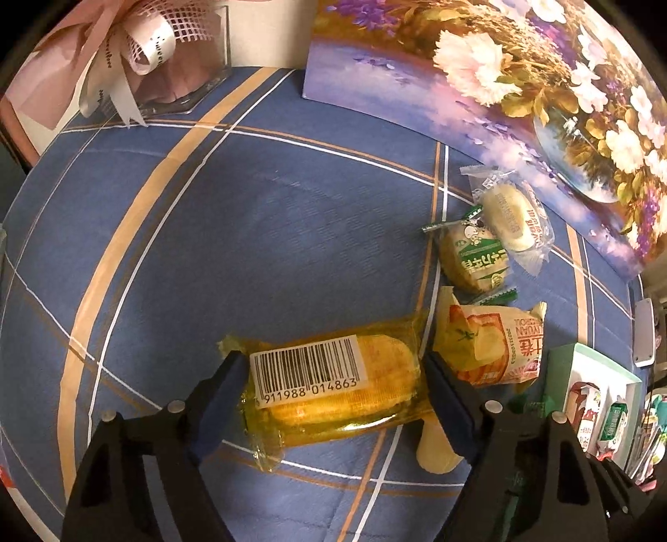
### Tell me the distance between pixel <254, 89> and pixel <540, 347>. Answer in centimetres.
35.9 cm

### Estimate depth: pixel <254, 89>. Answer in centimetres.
22.1 cm

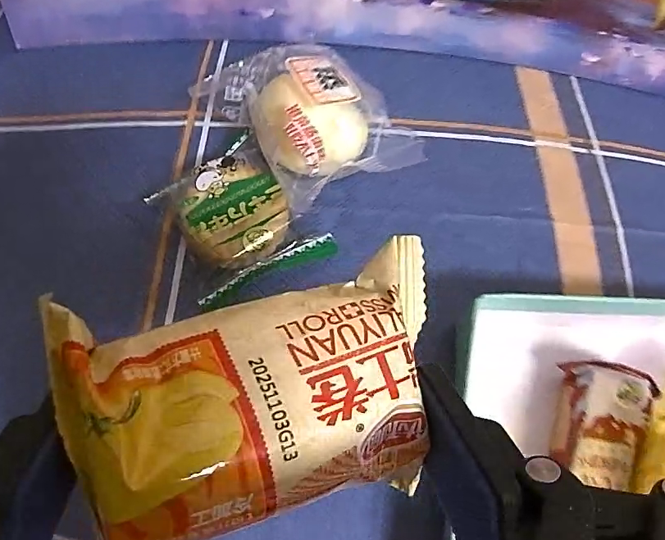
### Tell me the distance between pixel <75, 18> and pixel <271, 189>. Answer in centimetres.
19.7 cm

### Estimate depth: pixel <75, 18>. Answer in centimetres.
27.4 cm

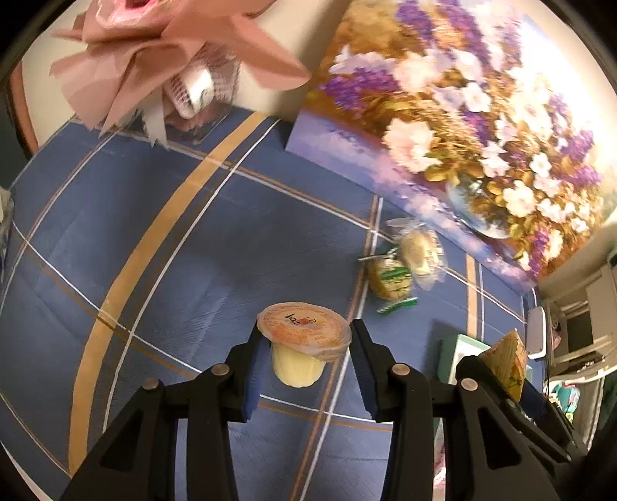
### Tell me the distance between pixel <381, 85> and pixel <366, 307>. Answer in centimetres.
26.8 cm

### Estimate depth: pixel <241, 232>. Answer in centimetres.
24.6 cm

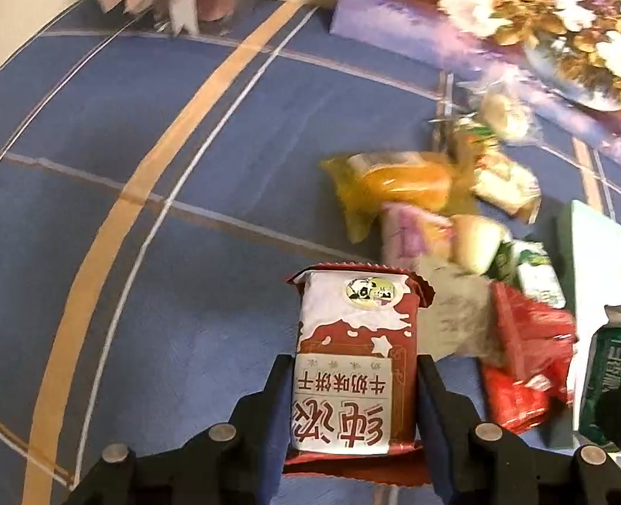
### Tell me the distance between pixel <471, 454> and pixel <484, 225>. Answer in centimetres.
20.7 cm

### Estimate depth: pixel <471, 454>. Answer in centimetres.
6.7 cm

